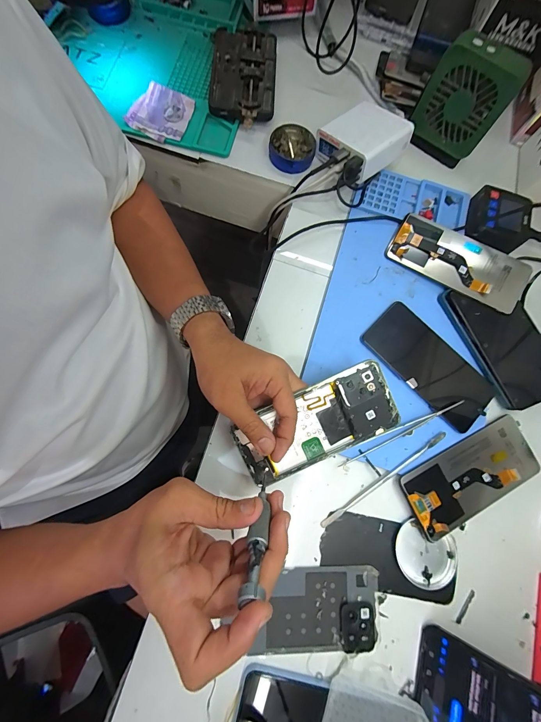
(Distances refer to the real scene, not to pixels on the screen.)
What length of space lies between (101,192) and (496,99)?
44.1 centimetres

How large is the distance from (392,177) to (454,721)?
0.578 metres

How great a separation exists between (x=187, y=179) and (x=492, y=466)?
0.550 m

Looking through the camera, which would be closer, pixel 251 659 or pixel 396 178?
pixel 251 659

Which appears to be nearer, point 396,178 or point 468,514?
point 468,514

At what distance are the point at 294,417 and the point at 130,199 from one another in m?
0.300

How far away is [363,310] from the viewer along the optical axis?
360 millimetres

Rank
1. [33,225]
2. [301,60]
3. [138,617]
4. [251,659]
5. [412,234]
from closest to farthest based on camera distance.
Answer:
[33,225]
[251,659]
[412,234]
[301,60]
[138,617]

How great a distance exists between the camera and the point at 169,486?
219 mm

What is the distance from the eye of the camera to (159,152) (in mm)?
401

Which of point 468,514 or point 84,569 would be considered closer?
point 84,569

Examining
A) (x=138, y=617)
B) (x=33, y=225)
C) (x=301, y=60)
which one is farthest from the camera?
(x=138, y=617)

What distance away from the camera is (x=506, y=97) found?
334 millimetres

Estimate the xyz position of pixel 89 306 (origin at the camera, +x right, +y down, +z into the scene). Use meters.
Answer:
(-0.153, -0.046, 0.248)

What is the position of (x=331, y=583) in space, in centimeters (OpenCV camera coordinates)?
(6.2, 22.8, 30.0)

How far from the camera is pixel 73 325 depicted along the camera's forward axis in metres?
0.240

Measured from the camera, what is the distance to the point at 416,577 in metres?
0.303

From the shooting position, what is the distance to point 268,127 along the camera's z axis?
1.344ft

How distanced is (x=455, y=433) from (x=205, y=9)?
70.7 cm

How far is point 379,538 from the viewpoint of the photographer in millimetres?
312

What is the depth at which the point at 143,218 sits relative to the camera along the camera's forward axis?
1.083ft

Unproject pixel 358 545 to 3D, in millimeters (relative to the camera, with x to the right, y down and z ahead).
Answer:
(92, 195, 309)

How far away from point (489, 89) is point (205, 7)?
43.8 centimetres
